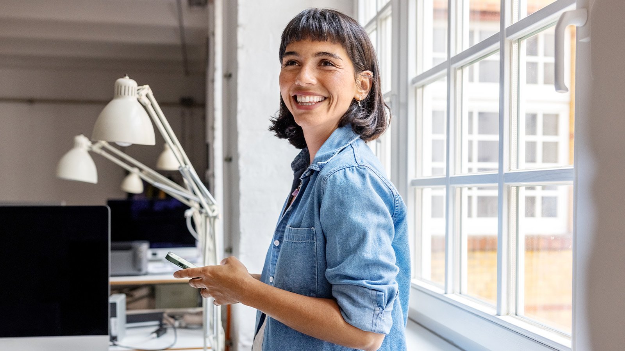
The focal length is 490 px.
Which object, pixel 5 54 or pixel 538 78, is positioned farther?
pixel 5 54

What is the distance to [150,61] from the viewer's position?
7012 mm

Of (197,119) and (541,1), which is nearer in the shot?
(541,1)

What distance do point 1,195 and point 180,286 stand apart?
5.17 meters

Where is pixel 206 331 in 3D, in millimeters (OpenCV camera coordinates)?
(-363, 533, 1661)

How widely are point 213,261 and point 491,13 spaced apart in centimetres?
120

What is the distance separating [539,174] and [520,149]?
15 cm

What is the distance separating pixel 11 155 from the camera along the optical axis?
22.6 ft

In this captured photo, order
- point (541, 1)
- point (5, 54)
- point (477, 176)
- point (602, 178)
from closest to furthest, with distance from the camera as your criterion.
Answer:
point (602, 178) → point (541, 1) → point (477, 176) → point (5, 54)

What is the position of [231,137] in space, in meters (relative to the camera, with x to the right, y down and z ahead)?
(-0.37, -0.17, 2.21)

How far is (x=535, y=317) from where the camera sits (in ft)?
3.26

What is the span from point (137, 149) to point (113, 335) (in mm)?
5610

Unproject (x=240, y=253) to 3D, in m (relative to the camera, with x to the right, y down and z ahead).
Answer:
(-0.29, 0.32, 1.98)

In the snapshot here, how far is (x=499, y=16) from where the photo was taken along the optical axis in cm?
110

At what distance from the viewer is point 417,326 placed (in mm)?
1440

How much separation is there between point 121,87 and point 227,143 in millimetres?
1003

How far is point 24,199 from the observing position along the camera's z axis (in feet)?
22.9

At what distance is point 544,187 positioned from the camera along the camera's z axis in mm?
1015

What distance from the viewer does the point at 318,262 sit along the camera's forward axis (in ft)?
2.70

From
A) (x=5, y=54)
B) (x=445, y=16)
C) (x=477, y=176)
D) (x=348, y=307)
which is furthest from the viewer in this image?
(x=5, y=54)

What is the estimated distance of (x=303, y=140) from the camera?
121 centimetres

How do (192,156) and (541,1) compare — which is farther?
(192,156)

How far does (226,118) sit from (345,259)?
5.87 feet
